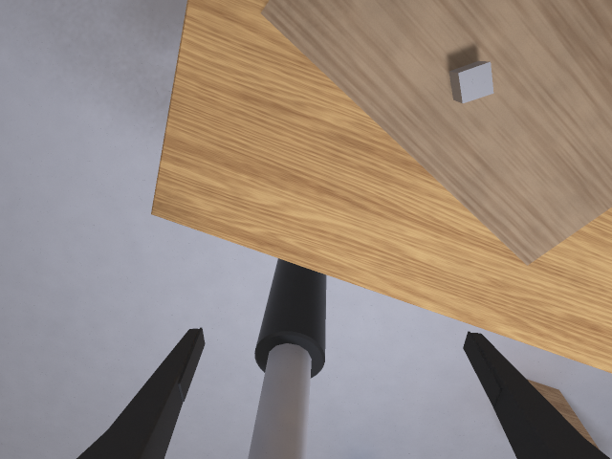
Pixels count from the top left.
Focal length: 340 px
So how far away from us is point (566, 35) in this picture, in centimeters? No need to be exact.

approx. 27 centimeters

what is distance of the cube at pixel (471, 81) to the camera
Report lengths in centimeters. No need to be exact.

approx. 27 centimeters

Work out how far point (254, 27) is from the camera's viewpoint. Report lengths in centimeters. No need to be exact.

approx. 29 centimeters

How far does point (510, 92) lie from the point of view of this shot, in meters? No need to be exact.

approx. 0.30 meters

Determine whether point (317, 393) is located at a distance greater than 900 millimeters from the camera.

yes

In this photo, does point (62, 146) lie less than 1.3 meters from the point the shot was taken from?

yes

